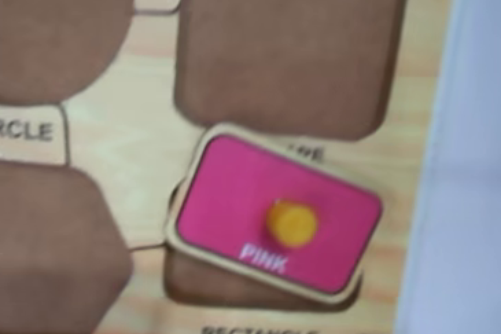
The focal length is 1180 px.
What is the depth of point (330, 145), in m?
0.375
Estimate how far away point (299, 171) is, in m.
0.371
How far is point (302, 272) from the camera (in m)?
0.387
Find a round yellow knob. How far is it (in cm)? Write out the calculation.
Location: (293, 223)
Endpoints: (266, 224), (317, 224)
Apparent span = 317 - 266 = 51 px
Physical span ≈ 1.7 cm
Distance from the camera = focal length × physical span / apparent span = 1180 × 1.7 / 51 = 39.3 cm
